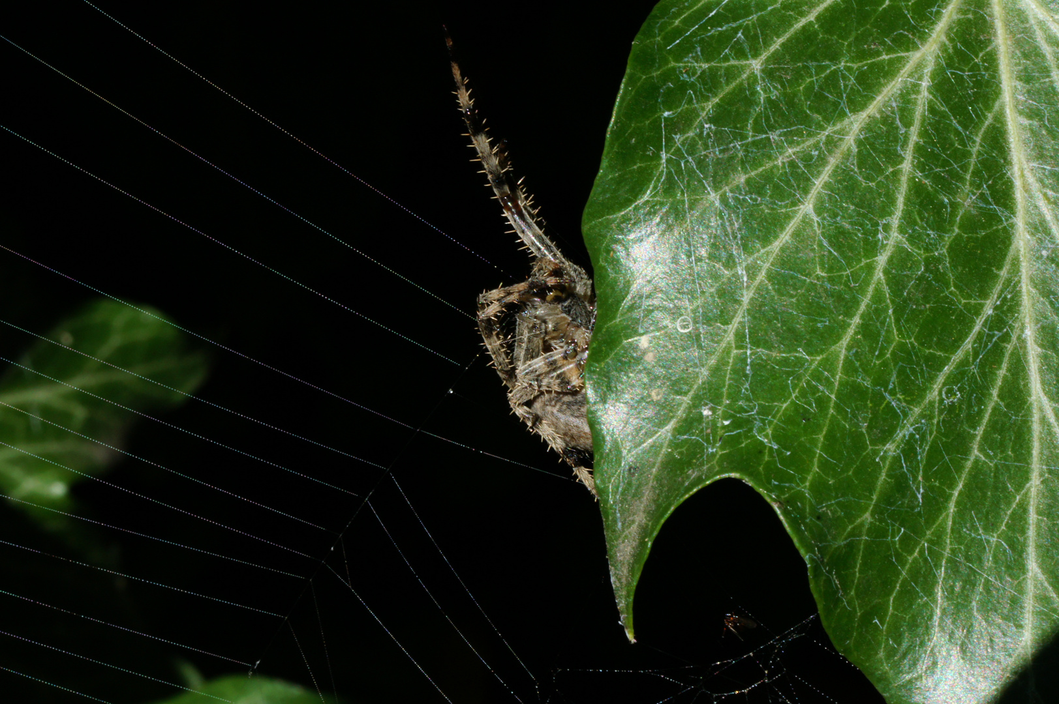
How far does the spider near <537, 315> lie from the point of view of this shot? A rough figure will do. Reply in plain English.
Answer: The range from the camera to the spider near <537, 315> is 0.05 m.
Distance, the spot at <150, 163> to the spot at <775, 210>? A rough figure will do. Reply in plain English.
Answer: The spot at <150, 163> and the spot at <775, 210> sit about 0.04 m from each other.
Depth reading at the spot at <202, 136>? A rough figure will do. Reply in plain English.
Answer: The spot at <202, 136> sits 0.05 m from the camera.
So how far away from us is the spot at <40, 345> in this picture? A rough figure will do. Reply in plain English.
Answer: The camera's distance to the spot at <40, 345> comes out to 0.05 m.
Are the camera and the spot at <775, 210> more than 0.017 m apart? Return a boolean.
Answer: true
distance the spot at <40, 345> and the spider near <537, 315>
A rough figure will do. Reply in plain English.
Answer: The real-world distance between the spot at <40, 345> and the spider near <537, 315> is approximately 0.03 m.
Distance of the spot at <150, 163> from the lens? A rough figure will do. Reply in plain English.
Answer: The spot at <150, 163> sits 0.05 m from the camera.
